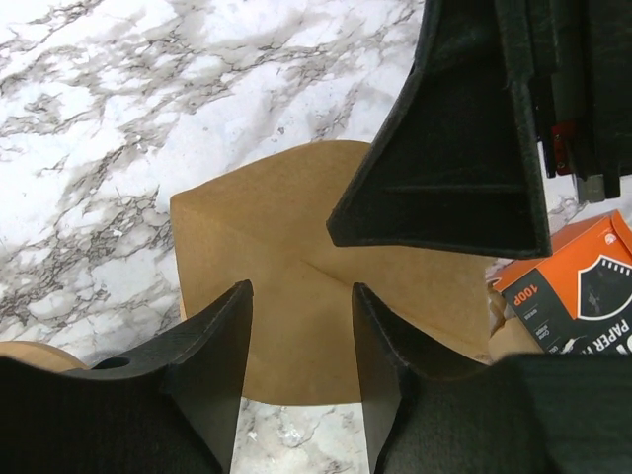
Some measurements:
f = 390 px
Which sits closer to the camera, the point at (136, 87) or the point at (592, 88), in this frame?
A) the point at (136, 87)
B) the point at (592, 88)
B) the point at (592, 88)
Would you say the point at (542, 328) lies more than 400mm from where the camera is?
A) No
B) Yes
A) No
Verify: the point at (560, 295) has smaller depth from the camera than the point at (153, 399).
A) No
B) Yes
A) No
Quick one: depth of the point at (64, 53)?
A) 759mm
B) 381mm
B) 381mm
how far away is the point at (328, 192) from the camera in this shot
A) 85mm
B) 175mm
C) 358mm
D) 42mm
B) 175mm
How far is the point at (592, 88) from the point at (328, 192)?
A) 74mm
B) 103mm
B) 103mm
